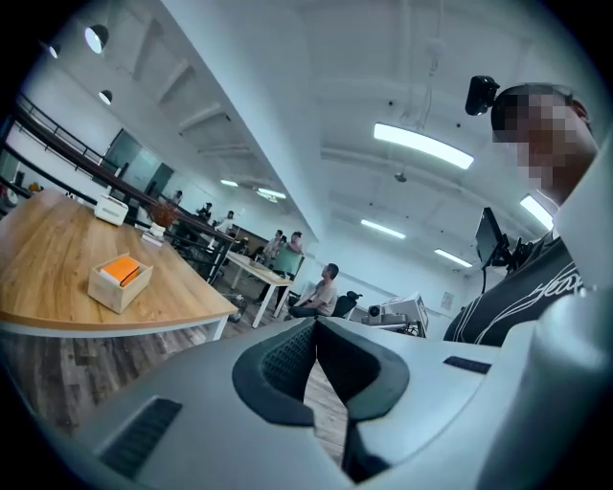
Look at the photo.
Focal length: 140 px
Q: Estimate the distance between the camera and pixel (x=289, y=152). Tell me briefly.
A: The camera is 2.19 m from pixel (x=289, y=152).
Q: If I'm looking through this camera, how far away is pixel (x=239, y=144)? Tell me briefly.
A: That's 3.71 m.
Q: camera to pixel (x=444, y=211) distance pls
Tell me briefly.
A: About 2.69 m from the camera.
Q: If I drew a straight line from pixel (x=375, y=249) to pixel (x=392, y=286), how long would it be? Tell me briefly.
A: About 1.38 m.
